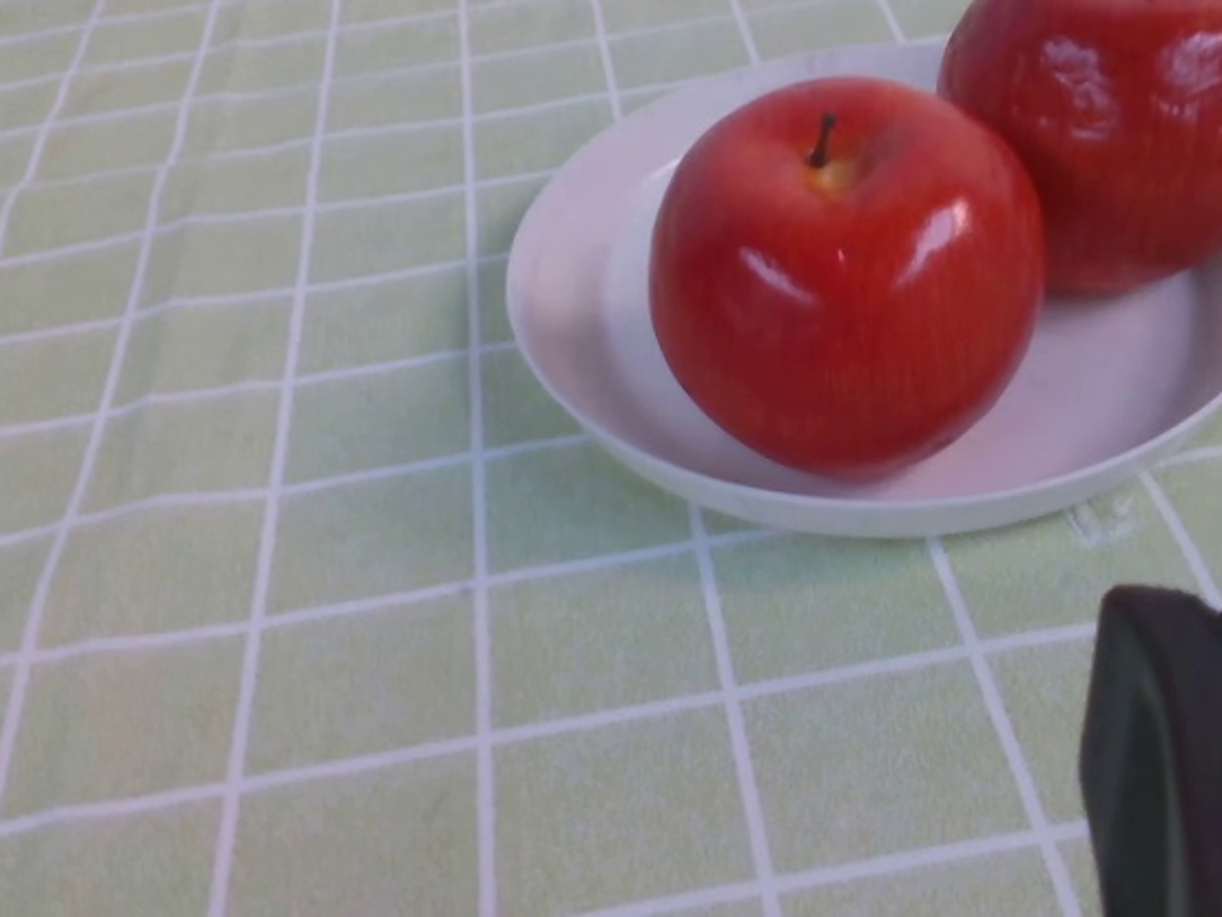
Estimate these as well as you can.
Q: How wide is the apple, so I know how far to open the claw in cm? Number only.
A: 7.8
Q: Say which is nearer to the lens: the apple or the white plate.
A: apple
Q: How far does the apple at (846, 275) sit from the white plate at (585, 275) in cm? Number only.
A: 12.6
